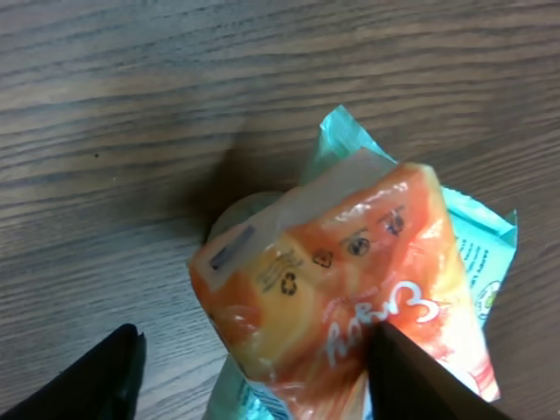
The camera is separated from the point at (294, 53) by 7.3 in.
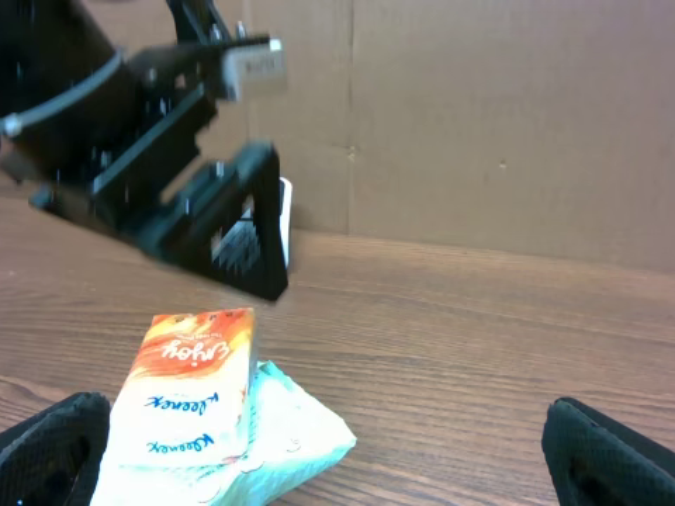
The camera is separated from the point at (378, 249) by 24.2 in.
